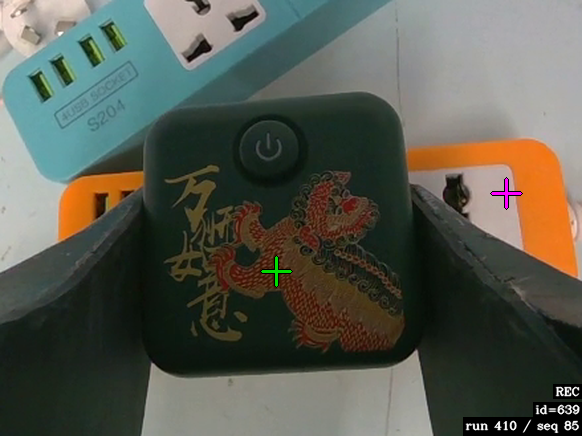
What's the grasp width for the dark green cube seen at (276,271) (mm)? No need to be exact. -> 53
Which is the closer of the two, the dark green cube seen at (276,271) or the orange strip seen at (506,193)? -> dark green cube
